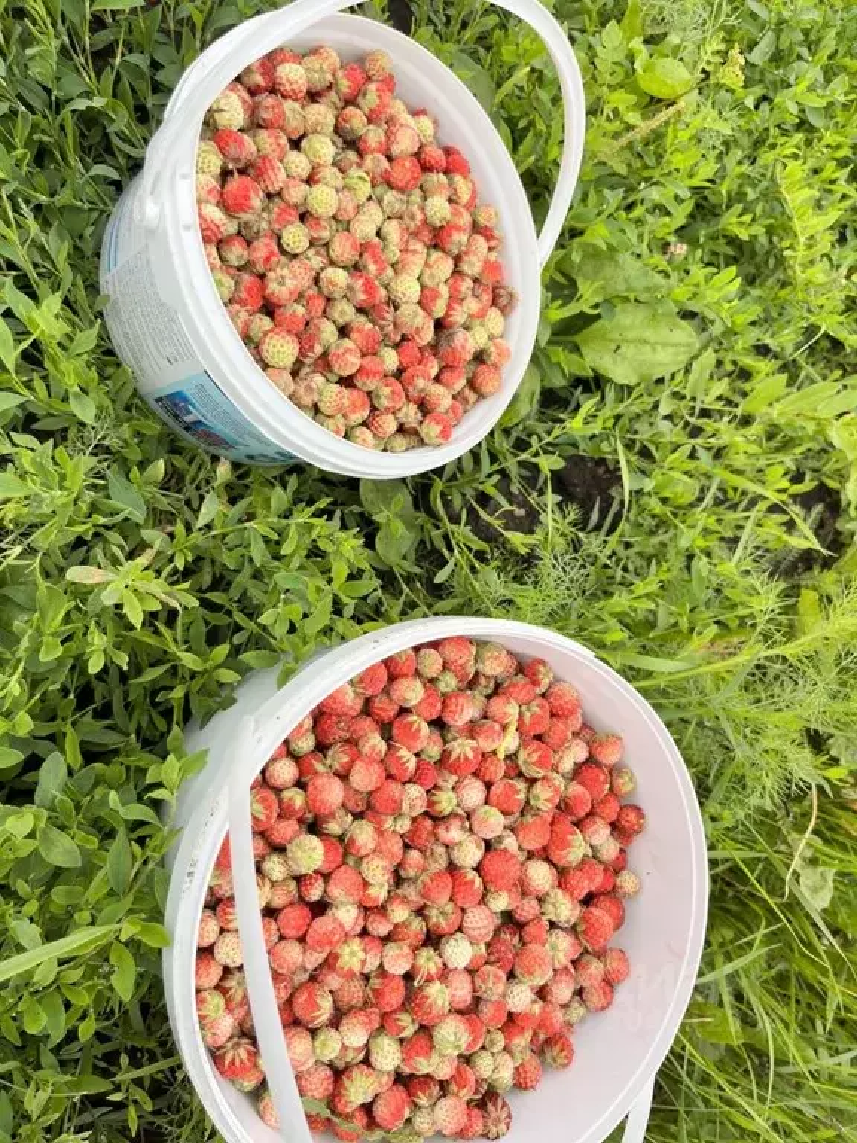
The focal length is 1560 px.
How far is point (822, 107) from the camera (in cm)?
72.6
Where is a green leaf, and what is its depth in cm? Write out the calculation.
Location: (639, 343)
Edges: (581, 349), (697, 337)
Apparent size = sqrt((697 - 581)^2 + (349 - 337)^2) = 117 px
Physical size: about 5.1 cm
Depth = focal length * physical size / apparent size = 1560 * 5.1 / 117 = 68.0 cm
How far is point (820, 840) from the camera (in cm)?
68.9
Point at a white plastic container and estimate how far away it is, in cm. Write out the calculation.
Location: (646, 929)
Edges: (182, 835), (700, 938)
Apparent size = sqrt((700 - 182)^2 + (938 - 835)^2) = 528 px
Physical size: about 19.1 cm
Depth = focal length * physical size / apparent size = 1560 * 19.1 / 528 = 56.4 cm
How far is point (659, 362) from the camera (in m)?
0.679
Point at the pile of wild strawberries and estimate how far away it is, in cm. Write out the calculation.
Location: (429, 892)
Edges: (335, 1133), (531, 660)
Apparent size = sqrt((531 - 335)^2 + (1133 - 660)^2) = 512 px
Physical size: about 18.5 cm
Depth = focal length * physical size / apparent size = 1560 * 18.5 / 512 = 56.4 cm
